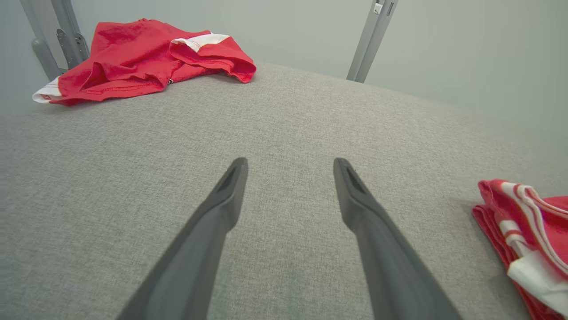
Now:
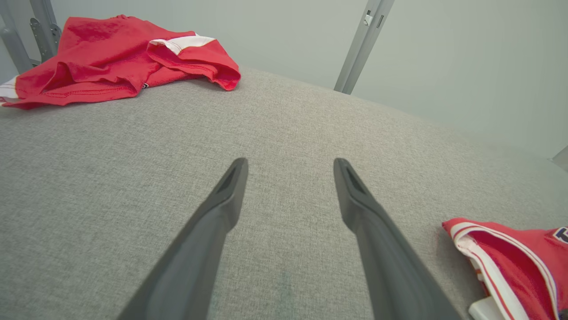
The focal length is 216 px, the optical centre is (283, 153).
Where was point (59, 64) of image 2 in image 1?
[95, 64]
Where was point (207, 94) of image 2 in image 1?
[226, 86]
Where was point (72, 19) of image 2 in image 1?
[101, 24]
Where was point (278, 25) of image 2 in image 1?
[287, 19]
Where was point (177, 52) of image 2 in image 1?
[197, 49]
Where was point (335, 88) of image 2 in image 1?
[348, 75]
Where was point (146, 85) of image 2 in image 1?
[171, 81]
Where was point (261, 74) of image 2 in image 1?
[274, 67]
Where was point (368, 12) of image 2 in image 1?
[377, 1]
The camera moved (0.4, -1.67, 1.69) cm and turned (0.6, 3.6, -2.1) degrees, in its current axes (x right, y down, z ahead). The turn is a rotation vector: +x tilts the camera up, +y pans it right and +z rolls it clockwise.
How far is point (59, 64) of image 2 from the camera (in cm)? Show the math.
Match in image 1: (95, 64)
Lens distortion: too large to triangulate
Estimated depth ~ 22.1 cm
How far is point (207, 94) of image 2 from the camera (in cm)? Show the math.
Match in image 1: (226, 86)
Lens distortion: small
Corrected for the turn = (226, 86) rotated by (-0.6, -3.6, 2.1) degrees = (214, 85)
Disparity in y = 85 - 94 = -9 px, too small to triangulate
Estimated depth ~ 29.3 cm
